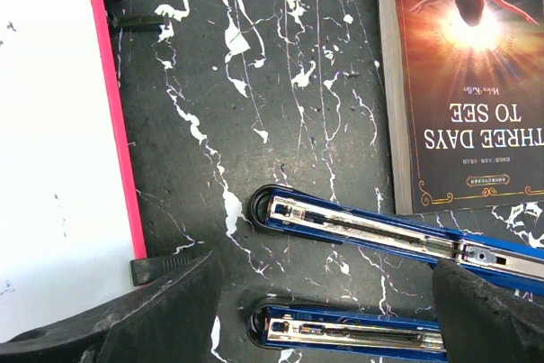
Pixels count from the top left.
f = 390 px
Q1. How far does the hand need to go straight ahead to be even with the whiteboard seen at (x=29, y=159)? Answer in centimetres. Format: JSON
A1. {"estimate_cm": 4.0}

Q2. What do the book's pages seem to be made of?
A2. Paper

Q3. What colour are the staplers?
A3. The staplers are blue.

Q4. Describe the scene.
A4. A dark, marble-patterned surface holds two blue staplers, a book and a white board with a pinkish-red edge. The book is at the top right and appears upside down, while the board is on the left. Dark gripper fingers show at the bottom of the view.

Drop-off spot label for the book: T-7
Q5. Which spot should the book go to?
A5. Spot T-7

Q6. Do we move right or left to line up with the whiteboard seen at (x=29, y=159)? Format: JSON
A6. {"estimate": "left"}

